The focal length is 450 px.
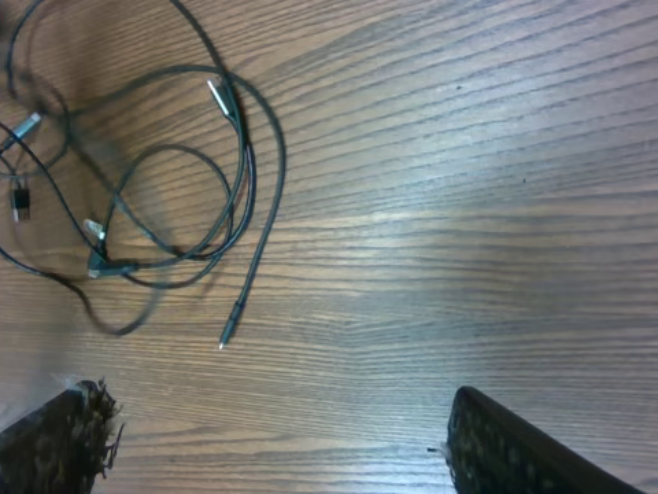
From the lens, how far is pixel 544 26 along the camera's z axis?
25.4 cm

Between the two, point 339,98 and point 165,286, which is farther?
point 165,286

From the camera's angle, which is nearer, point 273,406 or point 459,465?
point 459,465

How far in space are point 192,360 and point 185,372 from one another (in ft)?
0.047

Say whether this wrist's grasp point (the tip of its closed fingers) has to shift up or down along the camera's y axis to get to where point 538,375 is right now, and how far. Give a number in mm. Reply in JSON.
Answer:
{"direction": "down", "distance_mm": 43}

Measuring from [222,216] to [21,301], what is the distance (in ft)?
0.857

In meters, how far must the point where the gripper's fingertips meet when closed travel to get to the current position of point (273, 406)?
0.268

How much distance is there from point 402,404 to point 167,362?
0.198 meters

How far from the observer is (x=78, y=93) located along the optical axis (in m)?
0.362

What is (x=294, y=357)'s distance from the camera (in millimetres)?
332

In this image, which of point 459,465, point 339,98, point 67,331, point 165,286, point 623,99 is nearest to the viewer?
point 459,465

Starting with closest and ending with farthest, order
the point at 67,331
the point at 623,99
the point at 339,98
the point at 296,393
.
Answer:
the point at 623,99 < the point at 339,98 < the point at 296,393 < the point at 67,331

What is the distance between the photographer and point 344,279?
0.311 m

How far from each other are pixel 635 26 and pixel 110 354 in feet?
1.453

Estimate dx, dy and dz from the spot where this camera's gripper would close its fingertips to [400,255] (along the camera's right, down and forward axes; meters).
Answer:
(0.056, -0.029, 0.202)

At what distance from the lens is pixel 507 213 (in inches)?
10.77

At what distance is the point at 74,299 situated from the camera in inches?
15.64

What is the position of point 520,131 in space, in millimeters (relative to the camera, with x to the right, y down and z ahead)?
(109, -66, 265)

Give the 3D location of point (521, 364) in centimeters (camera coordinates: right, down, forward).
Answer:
(11.7, 7.2, 28.3)

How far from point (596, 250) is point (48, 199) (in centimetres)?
43.3

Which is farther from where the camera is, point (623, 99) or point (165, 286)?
point (165, 286)

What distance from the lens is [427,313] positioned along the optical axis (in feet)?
0.975

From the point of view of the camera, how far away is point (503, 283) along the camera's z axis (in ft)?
0.919

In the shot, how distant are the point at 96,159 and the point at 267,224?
172 millimetres

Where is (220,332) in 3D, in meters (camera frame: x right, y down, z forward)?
(-0.088, 0.069, 0.351)

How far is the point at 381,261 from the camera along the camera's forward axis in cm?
30.1

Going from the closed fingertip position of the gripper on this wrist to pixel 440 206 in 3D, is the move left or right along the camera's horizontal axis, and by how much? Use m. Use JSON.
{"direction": "right", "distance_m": 0.078}
